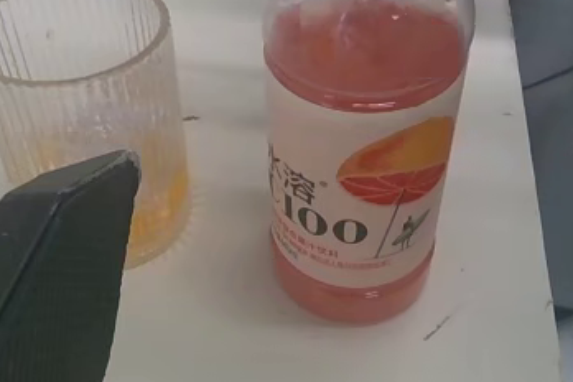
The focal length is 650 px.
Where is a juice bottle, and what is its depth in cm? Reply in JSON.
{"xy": [371, 9], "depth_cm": 16.9}
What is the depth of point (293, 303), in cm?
24.4
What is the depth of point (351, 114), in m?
0.179
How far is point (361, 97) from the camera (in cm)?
17.6
